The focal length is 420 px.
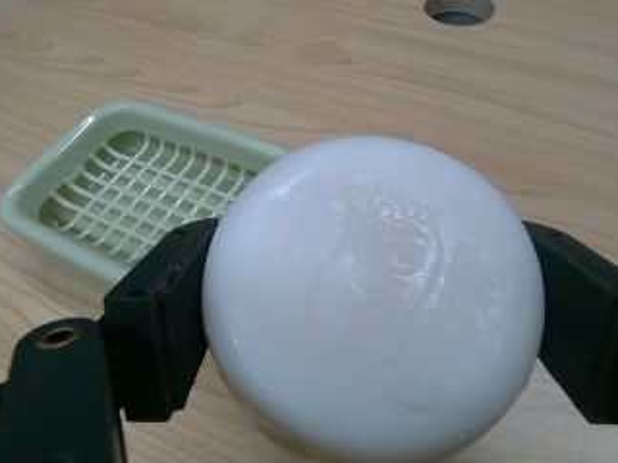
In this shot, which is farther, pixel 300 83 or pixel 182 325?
pixel 300 83

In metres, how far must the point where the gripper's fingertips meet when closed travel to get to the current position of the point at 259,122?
0.157

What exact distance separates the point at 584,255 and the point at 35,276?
8.58 inches

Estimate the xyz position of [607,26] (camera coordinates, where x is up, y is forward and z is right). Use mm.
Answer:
(137, 269, 199)

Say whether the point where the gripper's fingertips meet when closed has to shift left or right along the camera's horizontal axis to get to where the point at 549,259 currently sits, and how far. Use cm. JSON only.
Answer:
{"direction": "right", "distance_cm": 3.4}

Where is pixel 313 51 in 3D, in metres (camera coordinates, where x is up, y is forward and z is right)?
(0.121, 0.281, 0.004)

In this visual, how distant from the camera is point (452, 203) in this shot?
7.7 cm

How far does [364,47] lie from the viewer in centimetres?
27.8

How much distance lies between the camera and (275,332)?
0.236ft

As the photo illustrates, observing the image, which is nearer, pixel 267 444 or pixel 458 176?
pixel 458 176

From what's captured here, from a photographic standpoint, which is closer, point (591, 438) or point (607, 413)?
point (607, 413)

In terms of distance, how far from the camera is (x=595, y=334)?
7.0cm

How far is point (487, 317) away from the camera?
0.228 ft

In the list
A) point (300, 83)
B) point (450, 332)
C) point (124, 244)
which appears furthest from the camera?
point (300, 83)

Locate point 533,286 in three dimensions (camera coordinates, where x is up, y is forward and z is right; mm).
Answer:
(-10, 73, 41)

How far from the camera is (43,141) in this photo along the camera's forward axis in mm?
255

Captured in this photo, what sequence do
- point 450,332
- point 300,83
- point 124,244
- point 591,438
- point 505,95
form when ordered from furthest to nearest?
point 300,83, point 505,95, point 124,244, point 591,438, point 450,332

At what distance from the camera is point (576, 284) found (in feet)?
0.244

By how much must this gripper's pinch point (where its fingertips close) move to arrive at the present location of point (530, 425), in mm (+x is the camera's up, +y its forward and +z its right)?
(-60, 32, 65)

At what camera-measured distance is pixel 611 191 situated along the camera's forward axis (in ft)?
0.640

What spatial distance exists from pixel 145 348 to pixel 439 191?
58mm

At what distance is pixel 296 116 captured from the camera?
0.245m

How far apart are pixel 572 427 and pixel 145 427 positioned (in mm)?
154

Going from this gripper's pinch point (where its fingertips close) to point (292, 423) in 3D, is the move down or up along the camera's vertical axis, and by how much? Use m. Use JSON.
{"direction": "down", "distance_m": 0.023}

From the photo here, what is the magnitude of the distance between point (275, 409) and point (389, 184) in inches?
1.76

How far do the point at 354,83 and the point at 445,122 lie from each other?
0.062 meters

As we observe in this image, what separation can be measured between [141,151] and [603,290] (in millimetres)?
207
